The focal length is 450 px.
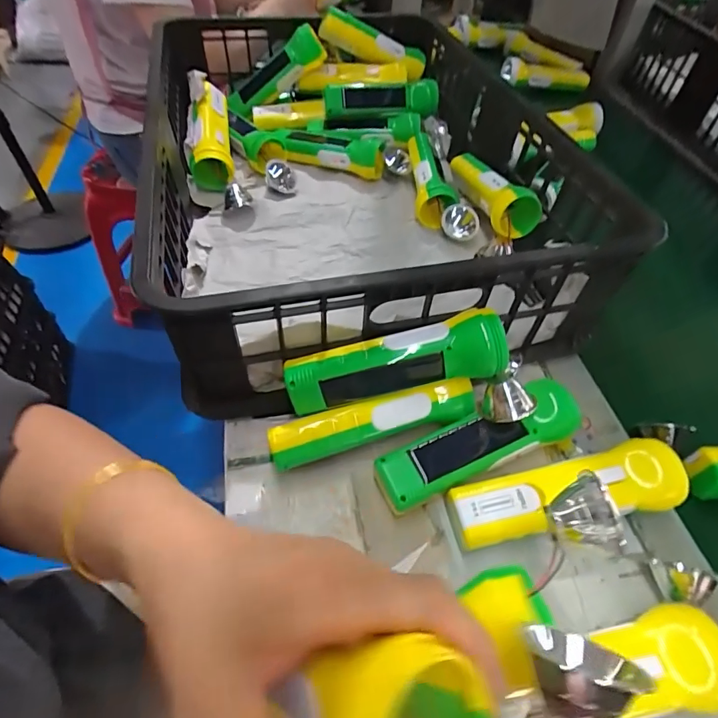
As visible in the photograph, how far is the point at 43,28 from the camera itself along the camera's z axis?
6.339 feet

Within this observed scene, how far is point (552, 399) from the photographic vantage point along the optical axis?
36.1 cm

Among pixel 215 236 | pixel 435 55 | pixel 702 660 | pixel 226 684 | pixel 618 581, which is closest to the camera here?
pixel 226 684

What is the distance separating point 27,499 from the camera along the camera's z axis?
0.851ft

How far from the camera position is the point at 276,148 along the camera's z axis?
23.10 inches

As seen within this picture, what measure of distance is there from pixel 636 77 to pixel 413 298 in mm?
966

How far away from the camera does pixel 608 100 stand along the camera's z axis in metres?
0.953

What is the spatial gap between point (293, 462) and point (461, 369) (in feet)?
0.475

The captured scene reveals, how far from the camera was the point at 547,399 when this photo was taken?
0.361 m

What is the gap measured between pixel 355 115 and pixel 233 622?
2.120 feet

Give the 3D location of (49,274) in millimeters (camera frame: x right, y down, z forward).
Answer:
(-1016, -279, 1463)

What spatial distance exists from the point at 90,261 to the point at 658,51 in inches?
62.00

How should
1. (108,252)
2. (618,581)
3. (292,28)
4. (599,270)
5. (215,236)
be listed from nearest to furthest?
(618,581) < (599,270) < (215,236) < (292,28) < (108,252)

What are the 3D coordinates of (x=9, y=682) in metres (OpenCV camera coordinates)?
(-0.163, 0.151, 0.211)

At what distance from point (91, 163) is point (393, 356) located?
1.060m

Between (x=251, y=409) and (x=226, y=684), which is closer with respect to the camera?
(x=226, y=684)

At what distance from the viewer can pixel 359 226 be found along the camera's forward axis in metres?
0.537

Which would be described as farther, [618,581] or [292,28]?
[292,28]

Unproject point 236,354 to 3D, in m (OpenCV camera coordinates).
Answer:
(-0.091, -0.003, 0.332)

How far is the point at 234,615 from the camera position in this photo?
160mm

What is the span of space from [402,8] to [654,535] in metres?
0.851

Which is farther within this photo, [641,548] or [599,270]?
[599,270]

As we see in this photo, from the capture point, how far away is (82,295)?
147.1cm
